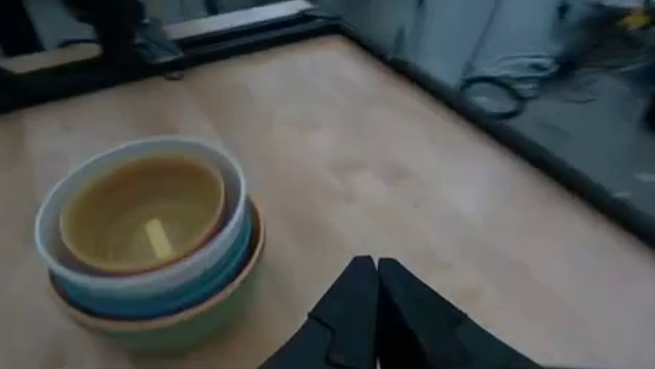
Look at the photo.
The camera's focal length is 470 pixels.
Q: Give the 3D distance separating pixel column 178, row 315 and pixel column 509, row 17. (in cm) A rough figure will do. Just the number.
A: 261
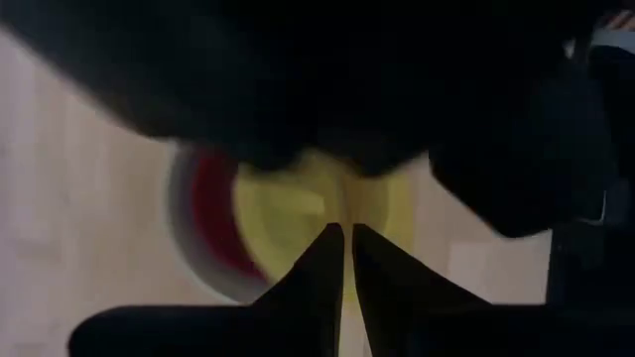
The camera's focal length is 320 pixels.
Q: Give the 3D distance separating pixel column 506, row 261 and pixel column 111, row 138. (in cm) A rough figure will do. Just the number.
A: 42
